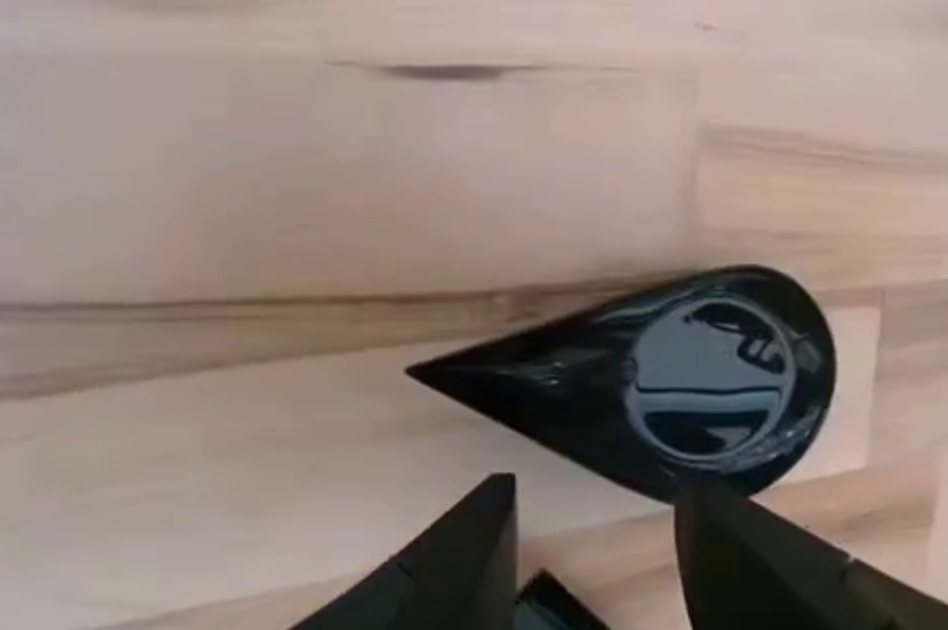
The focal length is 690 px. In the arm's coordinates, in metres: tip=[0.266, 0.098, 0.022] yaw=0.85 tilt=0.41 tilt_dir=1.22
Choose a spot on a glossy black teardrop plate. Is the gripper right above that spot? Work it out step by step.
Glossy black teardrop plate: pixel (672, 384)
Spot straight below the gripper: (524, 452)
Offset right in the picture ≈ 0.024 m
Offset up in the picture ≈ 0.015 m
Picture right, in the arm's axes = (cos(yaw), sin(yaw)) = (cos(0.85), sin(0.85)) = (0.660, 0.751)
Picture up, in the arm's axes = (-sin(yaw), cos(yaw)) = (-0.751, 0.660)
Move = offset right × picture right + offset up × picture up = 0.024 × (0.660, 0.751) + 0.015 × (-0.751, 0.660) = (0.005, 0.028) m
Target = tip + move = (0.266, 0.098) + (0.005, 0.028) = (0.271, 0.126) m
Distance to move = √(0.005² + 0.028²) = 0.028 m
Lined up (within 0.02 m)? 0.028 ≥ 0.02, so no
